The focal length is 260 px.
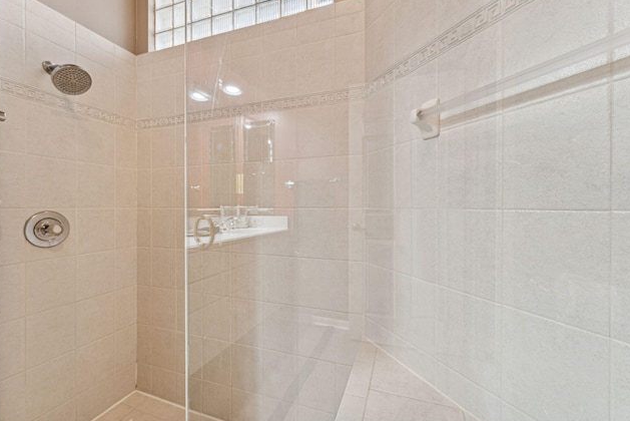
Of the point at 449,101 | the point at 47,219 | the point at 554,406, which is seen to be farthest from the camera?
the point at 47,219

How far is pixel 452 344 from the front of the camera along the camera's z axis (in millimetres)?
774

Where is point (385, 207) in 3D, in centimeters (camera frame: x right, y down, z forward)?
(29, -1, 106)

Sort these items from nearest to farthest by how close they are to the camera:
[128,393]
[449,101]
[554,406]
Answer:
[554,406]
[449,101]
[128,393]

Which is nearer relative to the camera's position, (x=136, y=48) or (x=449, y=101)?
(x=449, y=101)

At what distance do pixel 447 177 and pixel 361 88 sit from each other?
596mm

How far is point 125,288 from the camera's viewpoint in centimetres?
154

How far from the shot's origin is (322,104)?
118cm

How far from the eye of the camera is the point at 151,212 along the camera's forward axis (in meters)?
1.55

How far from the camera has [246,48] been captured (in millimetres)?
1240

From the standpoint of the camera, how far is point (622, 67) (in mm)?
452

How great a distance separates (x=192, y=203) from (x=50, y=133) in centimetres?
71

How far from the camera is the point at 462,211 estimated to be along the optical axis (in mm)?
745

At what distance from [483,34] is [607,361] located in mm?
766

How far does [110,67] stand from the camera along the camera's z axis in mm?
1441

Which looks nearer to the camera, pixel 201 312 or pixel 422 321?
pixel 422 321

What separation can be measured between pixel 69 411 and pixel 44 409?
0.42 feet

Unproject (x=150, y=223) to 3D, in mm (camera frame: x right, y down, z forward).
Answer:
(-990, 74, 1552)

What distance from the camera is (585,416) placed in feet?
1.66

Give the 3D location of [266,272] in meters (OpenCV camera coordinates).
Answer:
(-0.23, 0.29, 1.23)

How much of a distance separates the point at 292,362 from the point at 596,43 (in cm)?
139

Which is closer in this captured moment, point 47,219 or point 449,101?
point 449,101

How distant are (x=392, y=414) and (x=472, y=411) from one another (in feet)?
0.71
